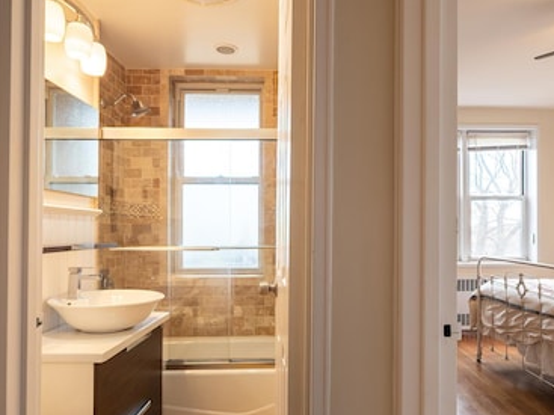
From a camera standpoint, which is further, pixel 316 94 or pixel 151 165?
pixel 151 165

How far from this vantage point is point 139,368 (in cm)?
223

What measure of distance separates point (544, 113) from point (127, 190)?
457 centimetres

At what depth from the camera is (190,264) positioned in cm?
315

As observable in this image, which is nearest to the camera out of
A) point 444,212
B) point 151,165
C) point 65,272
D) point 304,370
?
point 444,212

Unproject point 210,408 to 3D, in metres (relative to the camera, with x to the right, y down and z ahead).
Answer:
(-0.39, 1.20, 2.61)

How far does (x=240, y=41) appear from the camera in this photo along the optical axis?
312cm

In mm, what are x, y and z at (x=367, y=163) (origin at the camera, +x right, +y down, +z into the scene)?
(190, -89, 917)

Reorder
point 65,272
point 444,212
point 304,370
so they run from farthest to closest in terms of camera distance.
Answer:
point 65,272, point 304,370, point 444,212

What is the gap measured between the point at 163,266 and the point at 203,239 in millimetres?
320

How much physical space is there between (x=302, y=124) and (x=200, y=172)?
216 centimetres

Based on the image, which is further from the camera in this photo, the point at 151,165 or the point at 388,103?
the point at 151,165

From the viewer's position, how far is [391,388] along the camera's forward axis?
87cm

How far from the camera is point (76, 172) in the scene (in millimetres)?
2574

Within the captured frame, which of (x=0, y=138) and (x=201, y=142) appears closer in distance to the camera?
(x=0, y=138)

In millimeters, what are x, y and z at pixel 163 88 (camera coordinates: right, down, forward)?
(-868, -919, 3690)

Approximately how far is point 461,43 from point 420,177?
9.91 ft

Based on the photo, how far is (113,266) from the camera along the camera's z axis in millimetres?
2944

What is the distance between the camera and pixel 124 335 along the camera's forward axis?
2.09 meters

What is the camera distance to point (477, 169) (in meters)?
5.10

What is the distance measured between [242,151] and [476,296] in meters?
2.37

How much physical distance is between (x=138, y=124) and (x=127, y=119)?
113mm

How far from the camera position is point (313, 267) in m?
0.89
